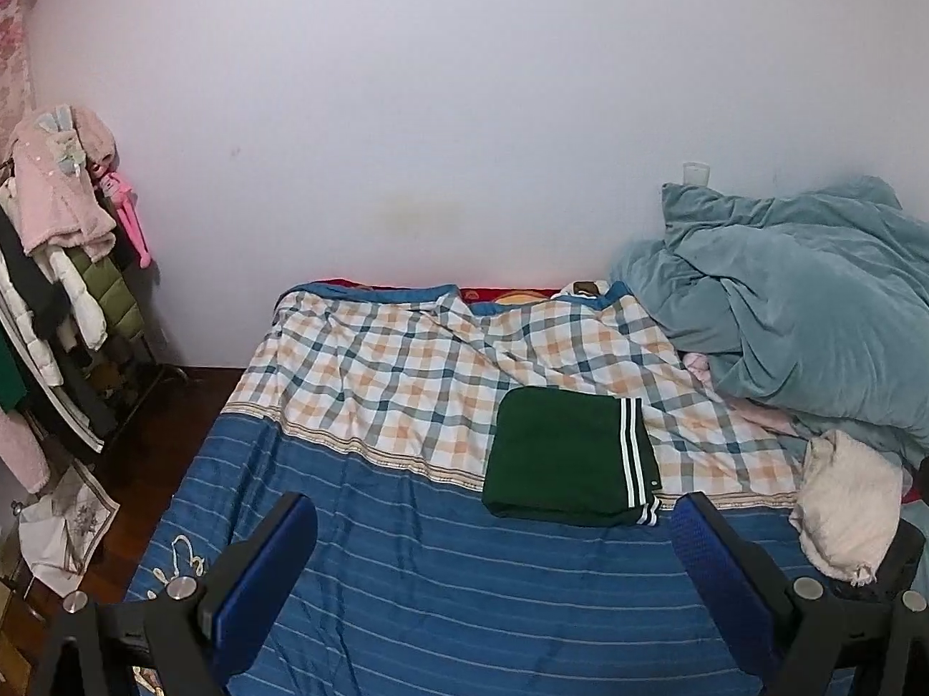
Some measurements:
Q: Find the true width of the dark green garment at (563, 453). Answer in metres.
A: Roughly 0.312 m.
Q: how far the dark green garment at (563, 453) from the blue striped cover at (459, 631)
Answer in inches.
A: Straight line: 14.4 in.
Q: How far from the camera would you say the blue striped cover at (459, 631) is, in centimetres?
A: It's about 57.9 cm away.
